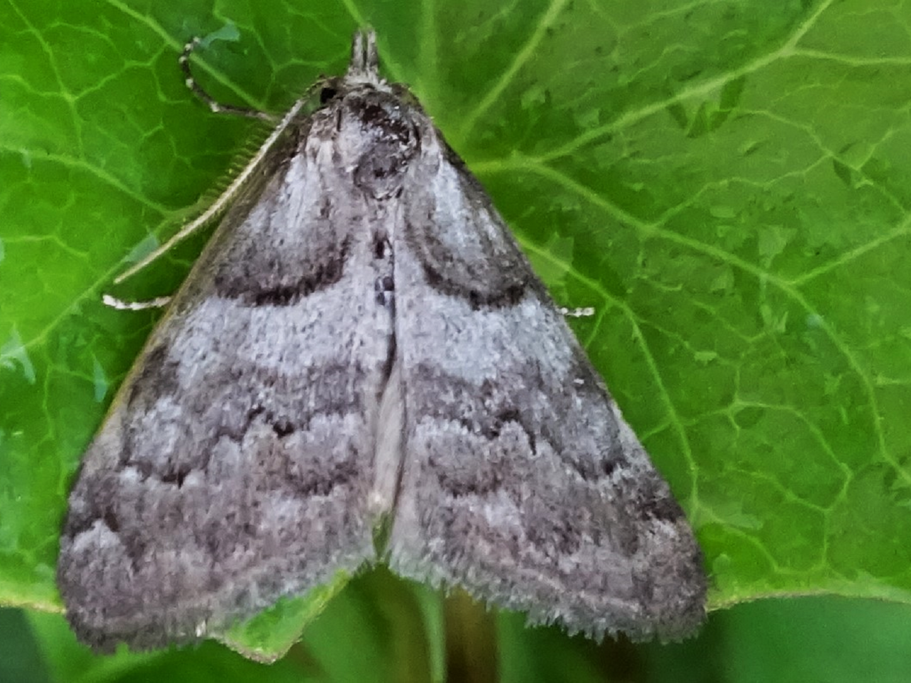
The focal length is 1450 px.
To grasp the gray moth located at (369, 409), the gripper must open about 1.2 centimeters.
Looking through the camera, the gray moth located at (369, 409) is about 3.1 centimeters away.
